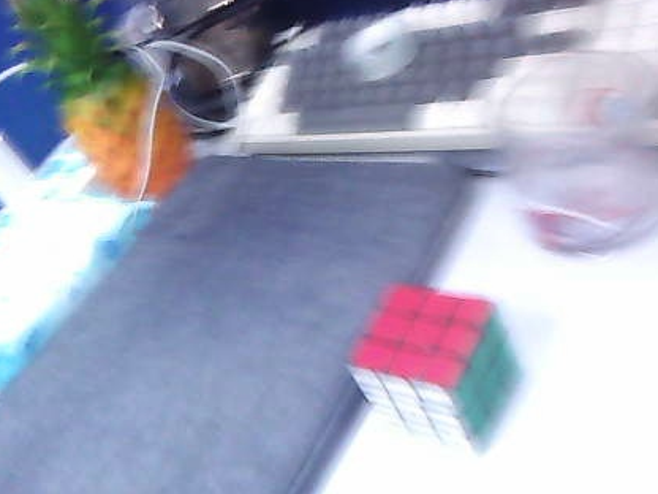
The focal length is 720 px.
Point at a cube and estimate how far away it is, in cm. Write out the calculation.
Location: (432, 364)
Edges: (367, 327), (510, 395)
Span in the image = √((510 - 367)² + (395 - 327)²) = 158 px
True span ≈ 8.2 cm
Depth = focal length × true span / span in the image = 720 × 8.2 / 158 = 37.4 cm
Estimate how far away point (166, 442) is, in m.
0.442
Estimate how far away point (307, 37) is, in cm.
64.6
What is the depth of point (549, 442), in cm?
35.3
